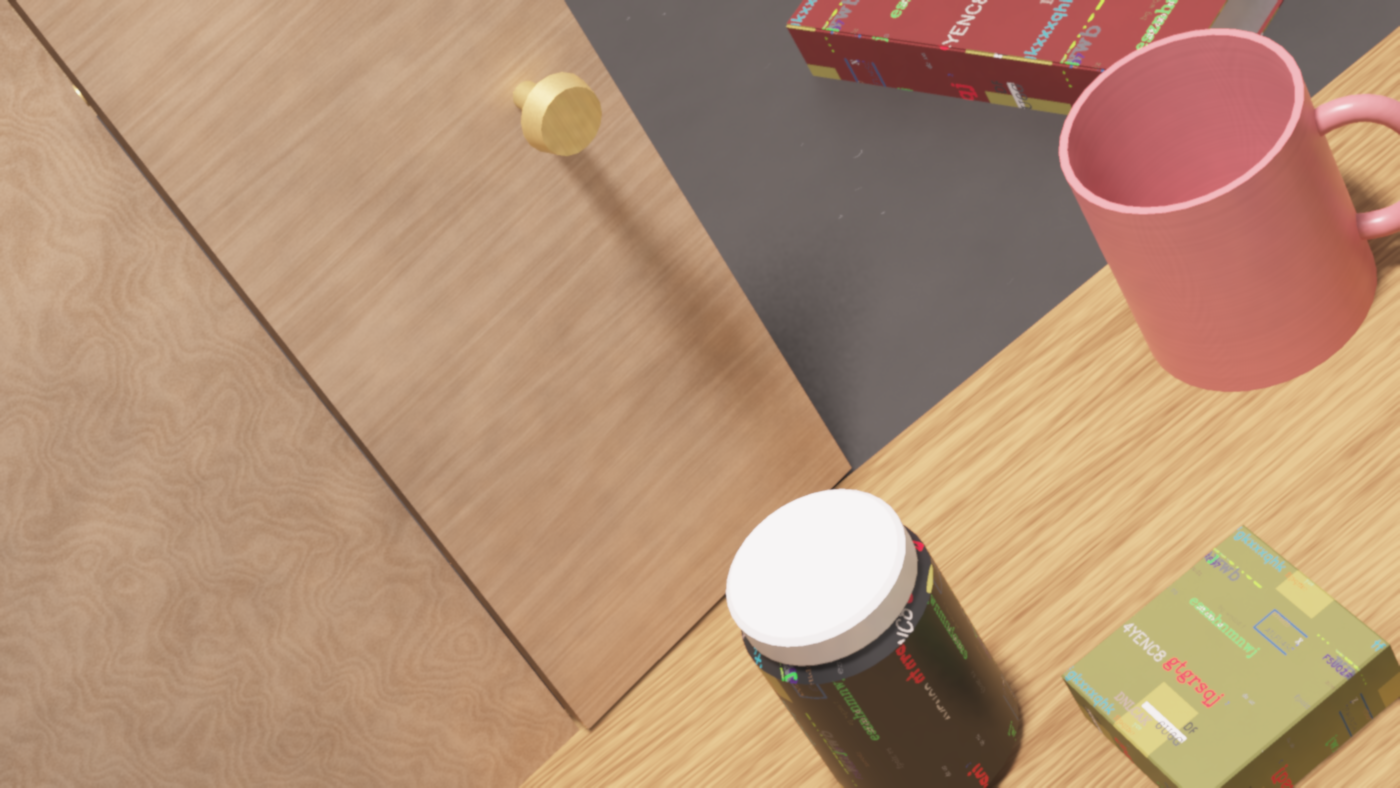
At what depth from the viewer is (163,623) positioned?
1009 mm

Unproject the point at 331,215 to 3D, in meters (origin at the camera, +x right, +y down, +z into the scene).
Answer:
(-0.120, -0.058, 0.975)

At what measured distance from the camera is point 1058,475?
1.122m

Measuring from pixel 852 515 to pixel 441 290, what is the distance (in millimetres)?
158

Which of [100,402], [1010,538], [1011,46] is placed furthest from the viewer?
[1011,46]

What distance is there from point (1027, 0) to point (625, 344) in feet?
0.949

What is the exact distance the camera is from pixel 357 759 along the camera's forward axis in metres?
1.083

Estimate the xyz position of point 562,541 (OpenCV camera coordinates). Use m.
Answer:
(-0.050, 0.054, 1.090)

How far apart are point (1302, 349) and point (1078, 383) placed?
9.3 centimetres

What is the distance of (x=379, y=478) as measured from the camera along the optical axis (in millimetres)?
1036

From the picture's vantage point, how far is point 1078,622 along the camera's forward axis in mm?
1073

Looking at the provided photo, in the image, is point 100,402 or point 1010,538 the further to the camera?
point 1010,538

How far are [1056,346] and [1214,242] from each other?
0.125m

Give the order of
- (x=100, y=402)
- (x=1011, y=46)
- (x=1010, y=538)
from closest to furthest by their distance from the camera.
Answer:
1. (x=100, y=402)
2. (x=1010, y=538)
3. (x=1011, y=46)

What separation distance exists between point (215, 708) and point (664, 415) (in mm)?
194

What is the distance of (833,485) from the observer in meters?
1.163

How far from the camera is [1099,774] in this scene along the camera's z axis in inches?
40.40

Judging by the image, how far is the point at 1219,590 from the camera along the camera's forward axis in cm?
102.1

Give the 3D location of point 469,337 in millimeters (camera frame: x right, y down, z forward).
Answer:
(-79, -19, 1028)

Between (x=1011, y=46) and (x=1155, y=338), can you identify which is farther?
(x=1011, y=46)

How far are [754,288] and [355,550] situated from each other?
280 mm

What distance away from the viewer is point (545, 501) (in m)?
1.078
